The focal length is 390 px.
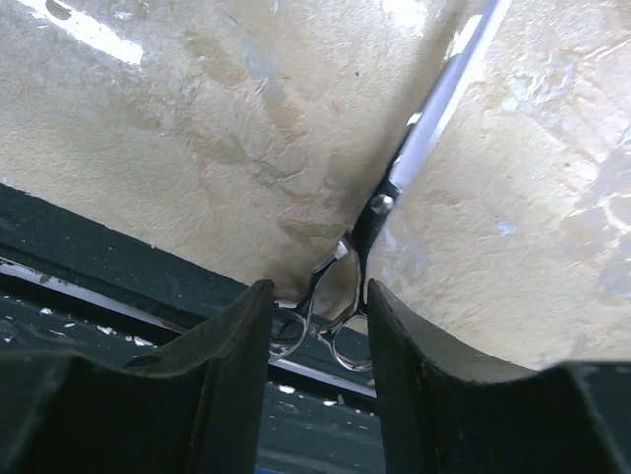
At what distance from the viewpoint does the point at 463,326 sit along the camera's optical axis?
0.580ft

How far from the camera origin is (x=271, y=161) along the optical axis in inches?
5.02

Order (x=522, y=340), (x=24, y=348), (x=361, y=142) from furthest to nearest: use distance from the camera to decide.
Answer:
(x=522, y=340) → (x=24, y=348) → (x=361, y=142)

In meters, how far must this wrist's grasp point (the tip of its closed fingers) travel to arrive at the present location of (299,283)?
0.009

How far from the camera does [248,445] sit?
11.6cm

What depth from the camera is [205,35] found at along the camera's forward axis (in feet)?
0.351

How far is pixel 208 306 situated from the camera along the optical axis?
15.6 cm

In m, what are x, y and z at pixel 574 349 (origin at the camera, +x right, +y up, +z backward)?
(0.127, -0.054, -0.195)

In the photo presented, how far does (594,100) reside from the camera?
130 millimetres

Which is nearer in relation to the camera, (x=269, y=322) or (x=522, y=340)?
(x=269, y=322)

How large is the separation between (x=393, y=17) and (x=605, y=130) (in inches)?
3.45

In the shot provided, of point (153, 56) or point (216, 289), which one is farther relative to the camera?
point (216, 289)

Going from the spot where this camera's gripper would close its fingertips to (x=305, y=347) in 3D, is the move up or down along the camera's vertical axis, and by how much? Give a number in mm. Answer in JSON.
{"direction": "down", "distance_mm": 28}

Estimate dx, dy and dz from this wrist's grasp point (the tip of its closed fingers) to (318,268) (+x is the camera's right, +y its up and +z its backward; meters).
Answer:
(0.000, 0.008, 0.000)

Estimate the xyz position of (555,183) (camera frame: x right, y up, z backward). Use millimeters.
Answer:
(87, 22, -144)

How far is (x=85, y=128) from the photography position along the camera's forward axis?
0.116 metres

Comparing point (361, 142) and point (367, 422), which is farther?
point (367, 422)

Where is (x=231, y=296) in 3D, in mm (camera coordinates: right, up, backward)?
(-37, -21, -154)

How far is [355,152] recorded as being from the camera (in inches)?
5.10

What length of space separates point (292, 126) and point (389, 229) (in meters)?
0.053

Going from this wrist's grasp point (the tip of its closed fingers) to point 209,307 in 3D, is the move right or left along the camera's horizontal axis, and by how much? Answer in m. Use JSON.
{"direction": "left", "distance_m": 0.045}

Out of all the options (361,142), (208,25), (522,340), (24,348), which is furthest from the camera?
(522,340)

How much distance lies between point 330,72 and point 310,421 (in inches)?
6.26

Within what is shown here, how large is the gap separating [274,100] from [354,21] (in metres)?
0.032

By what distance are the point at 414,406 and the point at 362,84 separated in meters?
0.091

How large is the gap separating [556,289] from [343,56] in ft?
0.451

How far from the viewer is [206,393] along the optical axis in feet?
0.246
